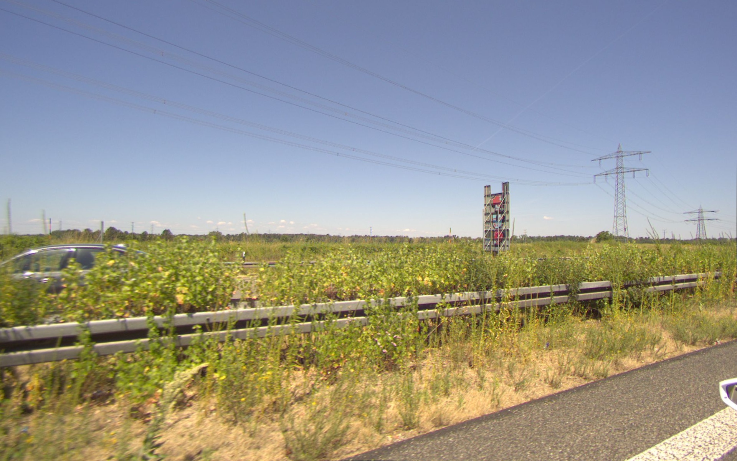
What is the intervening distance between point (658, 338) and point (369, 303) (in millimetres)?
4427

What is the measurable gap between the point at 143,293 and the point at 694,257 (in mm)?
11771

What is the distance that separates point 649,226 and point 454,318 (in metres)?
7.79

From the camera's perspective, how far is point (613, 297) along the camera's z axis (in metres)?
6.22

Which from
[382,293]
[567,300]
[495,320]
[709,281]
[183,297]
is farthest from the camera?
[709,281]

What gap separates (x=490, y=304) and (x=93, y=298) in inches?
163

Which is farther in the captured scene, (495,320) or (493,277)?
(493,277)

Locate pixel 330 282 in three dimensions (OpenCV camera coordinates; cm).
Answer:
(-49, 57, 456)

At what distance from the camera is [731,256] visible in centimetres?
990

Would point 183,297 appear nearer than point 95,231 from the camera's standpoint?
Yes

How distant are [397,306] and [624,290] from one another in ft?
17.5

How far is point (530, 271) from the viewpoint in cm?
609

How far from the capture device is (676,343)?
17.6 feet

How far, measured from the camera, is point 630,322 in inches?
216

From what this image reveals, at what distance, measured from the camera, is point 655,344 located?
5008mm

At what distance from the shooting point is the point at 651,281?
26.2 ft

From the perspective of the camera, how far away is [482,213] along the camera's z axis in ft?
121

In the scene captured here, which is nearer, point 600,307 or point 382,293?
point 382,293

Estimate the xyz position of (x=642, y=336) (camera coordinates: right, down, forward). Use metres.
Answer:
(3.86, 1.40, 5.37)

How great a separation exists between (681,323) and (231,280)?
692cm

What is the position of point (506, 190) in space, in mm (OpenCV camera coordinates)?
(12364, -3714, 34455)

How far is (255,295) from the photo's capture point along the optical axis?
14.5 ft

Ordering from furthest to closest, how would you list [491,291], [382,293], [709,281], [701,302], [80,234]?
[80,234] → [709,281] → [701,302] → [491,291] → [382,293]
